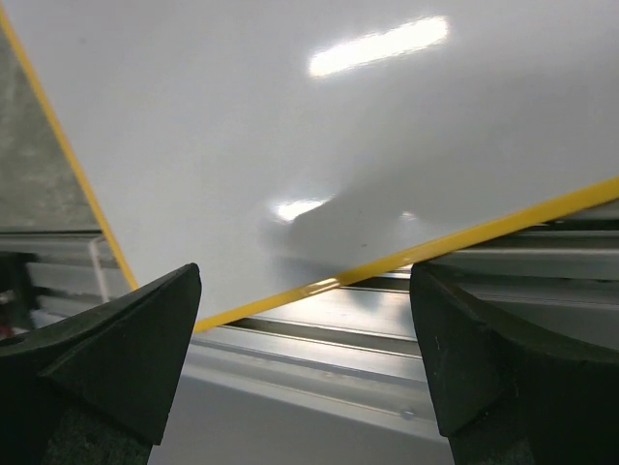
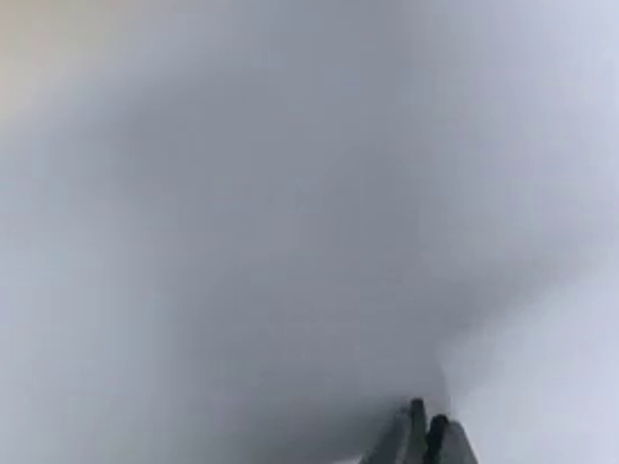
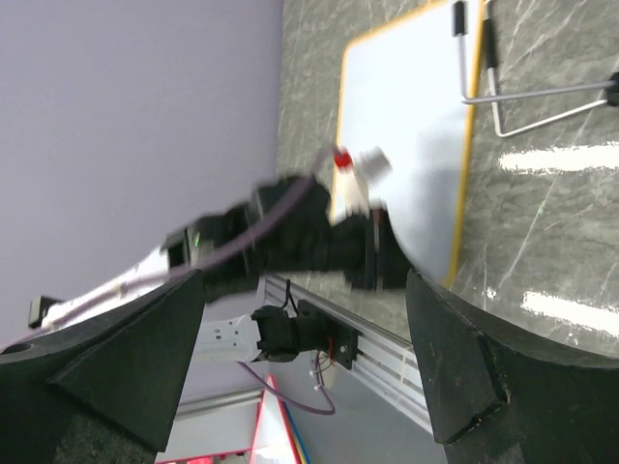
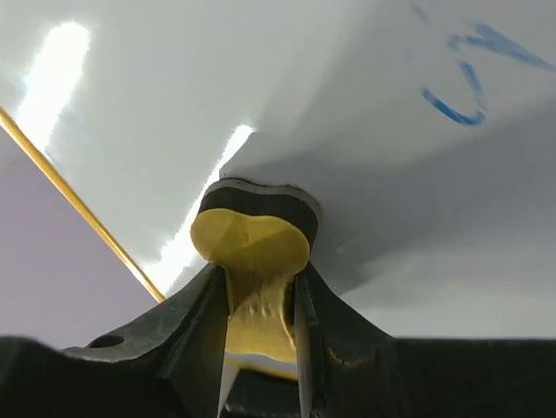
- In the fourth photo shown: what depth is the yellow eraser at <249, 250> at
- 11.7 cm
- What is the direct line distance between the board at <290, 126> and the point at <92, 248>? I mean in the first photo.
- 18.0 cm
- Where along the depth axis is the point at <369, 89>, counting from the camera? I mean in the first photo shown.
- 14.1 cm
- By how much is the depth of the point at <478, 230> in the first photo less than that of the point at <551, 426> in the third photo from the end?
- 3.6 cm
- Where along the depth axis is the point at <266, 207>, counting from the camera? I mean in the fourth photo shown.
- 11.3 cm
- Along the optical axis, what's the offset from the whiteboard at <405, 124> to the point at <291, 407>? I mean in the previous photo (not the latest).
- 29.7 cm
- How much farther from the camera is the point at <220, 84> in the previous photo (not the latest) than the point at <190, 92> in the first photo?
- 66.9 cm
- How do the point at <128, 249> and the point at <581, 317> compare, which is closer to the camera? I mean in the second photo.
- the point at <128, 249>
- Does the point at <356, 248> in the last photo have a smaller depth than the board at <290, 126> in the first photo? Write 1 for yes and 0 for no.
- 1
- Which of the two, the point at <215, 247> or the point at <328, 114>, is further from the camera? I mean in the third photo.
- the point at <328, 114>
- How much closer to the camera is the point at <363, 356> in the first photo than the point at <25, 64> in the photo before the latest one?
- 51.5 cm
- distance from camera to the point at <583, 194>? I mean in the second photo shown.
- 14.1 cm
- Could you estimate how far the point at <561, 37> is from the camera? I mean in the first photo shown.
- 11.0 cm
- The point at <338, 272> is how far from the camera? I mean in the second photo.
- 13.3 cm
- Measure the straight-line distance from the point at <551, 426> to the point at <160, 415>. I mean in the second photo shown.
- 7.9 cm
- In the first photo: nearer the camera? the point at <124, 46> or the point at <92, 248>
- the point at <124, 46>
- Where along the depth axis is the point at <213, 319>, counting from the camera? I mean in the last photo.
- 10.3 cm
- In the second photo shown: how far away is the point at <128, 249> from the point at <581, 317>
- 8.2 cm
